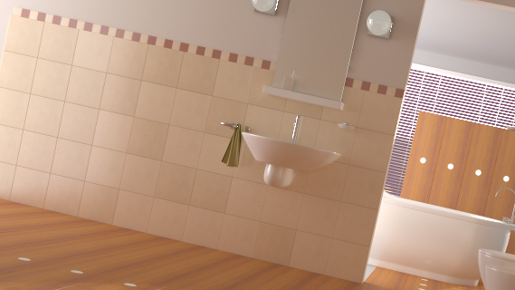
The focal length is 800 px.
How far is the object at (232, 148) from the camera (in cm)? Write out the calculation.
Edges: (241, 125), (227, 165)
Actual size ≈ 29.5 cm
Size in the image = √((241 − 227)² + (165 − 125)²) = 42 px
Depth = focal length × actual size ÷ size in the image = 800 × 29.5 ÷ 42 = 561.9 cm
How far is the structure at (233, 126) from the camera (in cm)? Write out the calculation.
Edges: (221, 121), (249, 130)
Actual size ≈ 20.6 cm
Size in the image = √((249 − 221)² + (130 − 121)²) = 29 px
Depth = focal length × actual size ÷ size in the image = 800 × 20.6 ÷ 29 = 568.3 cm
